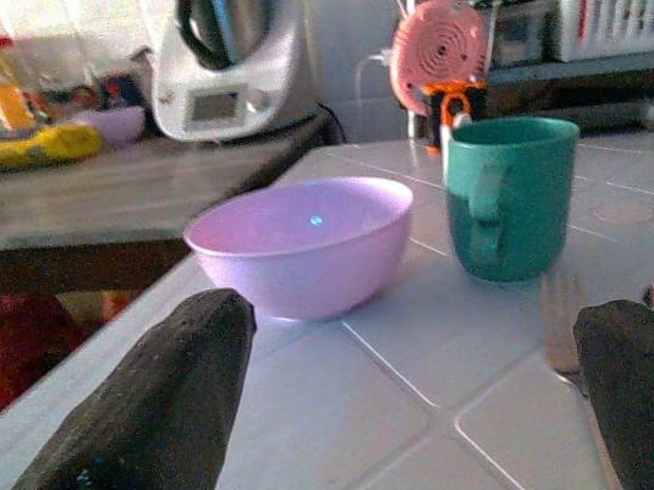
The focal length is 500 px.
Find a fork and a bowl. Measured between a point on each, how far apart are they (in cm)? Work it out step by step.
Fork: at (562, 298), depth: about 29.4 cm
Bowl: at (307, 249), depth: about 24.6 cm
Gap across the image: about 14.9 cm
Depth gap = 29.4 - 24.6 = 4.8 cm
Total distance = sqrt(gap across the image^2 + depth gap^2) = sqrt(14.9^2 + 4.8^2) = 15.7 cm
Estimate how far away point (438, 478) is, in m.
0.19
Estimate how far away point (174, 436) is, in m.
0.07
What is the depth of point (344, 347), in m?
0.28
